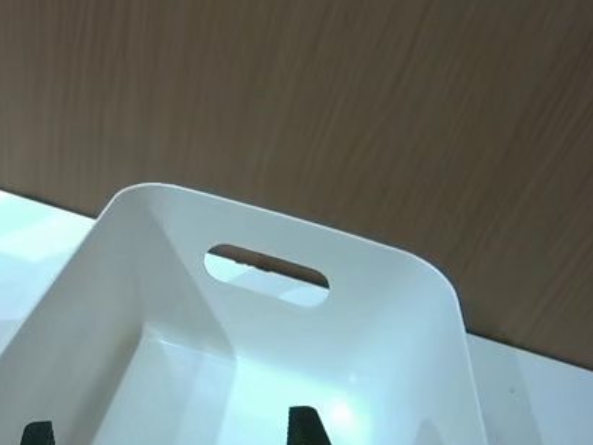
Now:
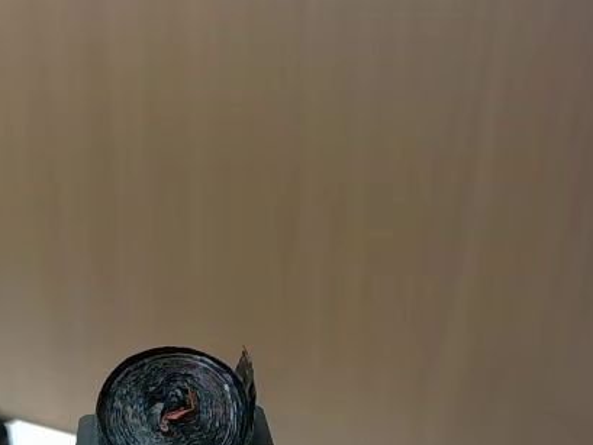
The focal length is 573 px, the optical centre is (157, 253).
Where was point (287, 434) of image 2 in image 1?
[103, 153]
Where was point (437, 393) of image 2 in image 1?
[260, 111]
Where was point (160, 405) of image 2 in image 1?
moved
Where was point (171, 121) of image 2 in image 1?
out of view
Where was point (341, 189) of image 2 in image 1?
out of view
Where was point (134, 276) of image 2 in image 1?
out of view
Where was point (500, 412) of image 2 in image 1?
[320, 136]
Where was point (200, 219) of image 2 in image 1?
out of view
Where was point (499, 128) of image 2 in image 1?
out of view
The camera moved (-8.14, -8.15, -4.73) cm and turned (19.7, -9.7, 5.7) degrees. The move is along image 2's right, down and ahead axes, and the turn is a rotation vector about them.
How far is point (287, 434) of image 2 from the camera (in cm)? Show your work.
Match in image 1: (103, 153)
Lens distortion: small
With the camera's turn undone = (103, 153) rotated by (-19.7, 9.7, -5.7) degrees = (201, 353)
Parallax in x = 201 - 287 = -86 px
Pixels from centre = 201 - 157 = 44 px
Depth = (focal length * move right - pixels from centre * move ahead) / parallax = (573 * (-8.14) - 44 * (-4.73)) / (-86) = (-4664.22 - (-208.12)) / (-86) = -4456.1 / (-86) = 51.8 cm
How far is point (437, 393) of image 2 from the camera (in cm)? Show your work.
Match in image 1: (260, 111)
Lens distortion: small
With the camera's turn undone = (260, 111) rotated by (-19.7, 9.7, -5.7) degrees = (355, 295)
Parallax in y = 295 - 393 = -98 px
Pixels from centre = 295 - 253 = 42 px
Depth = (focal length * move down - pixels from centre * move ahead) / parallax = (573 * (-8.15) - 42 * (-4.73)) / (-98) = (-4669.95 - (-198.66)) / (-98) = -4471.29 / (-98) = 45.6 cm
